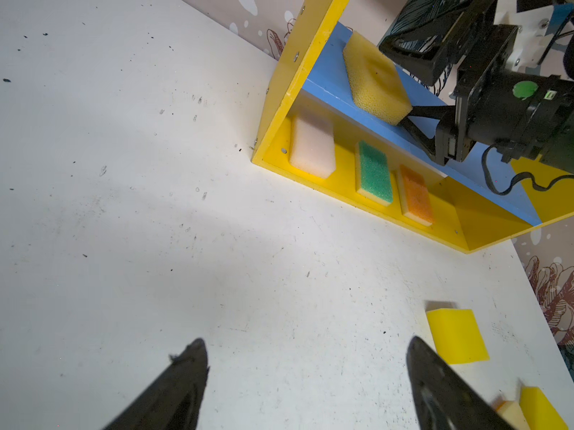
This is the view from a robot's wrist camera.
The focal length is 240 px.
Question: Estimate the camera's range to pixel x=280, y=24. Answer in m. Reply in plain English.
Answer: That's 0.499 metres.

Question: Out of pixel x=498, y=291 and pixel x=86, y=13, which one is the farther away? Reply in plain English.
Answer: Pixel x=498, y=291, I'd say.

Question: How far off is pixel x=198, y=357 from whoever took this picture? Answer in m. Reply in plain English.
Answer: That's 0.090 metres.

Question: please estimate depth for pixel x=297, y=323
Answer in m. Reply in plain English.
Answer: It's about 0.281 metres away.

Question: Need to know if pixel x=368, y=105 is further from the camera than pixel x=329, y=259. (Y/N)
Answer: N.

